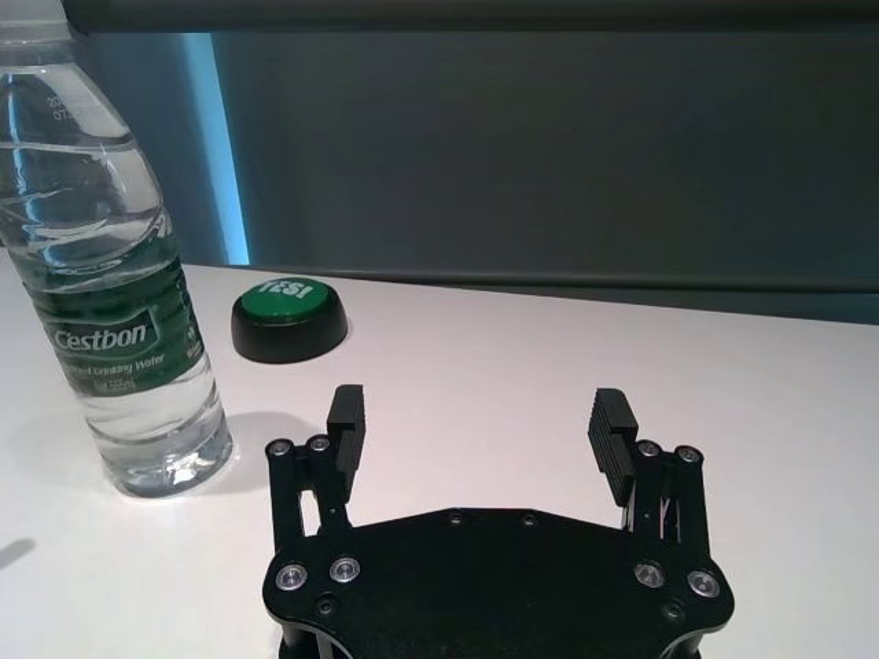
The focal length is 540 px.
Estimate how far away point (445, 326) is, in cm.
42.0
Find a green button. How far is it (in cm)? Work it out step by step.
Location: (291, 298)
Endpoints: (242, 304), (328, 295)
Size in pixels = sqrt((328 - 242)^2 + (304 - 295)^2) = 86 px
Physical size: about 6.0 cm
Distance = focal length * physical size / size in pixels = 540 * 6.0 / 86 = 37.7 cm
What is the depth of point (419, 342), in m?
0.401
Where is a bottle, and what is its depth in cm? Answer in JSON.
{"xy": [87, 232], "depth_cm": 20.7}
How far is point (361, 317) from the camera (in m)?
0.436
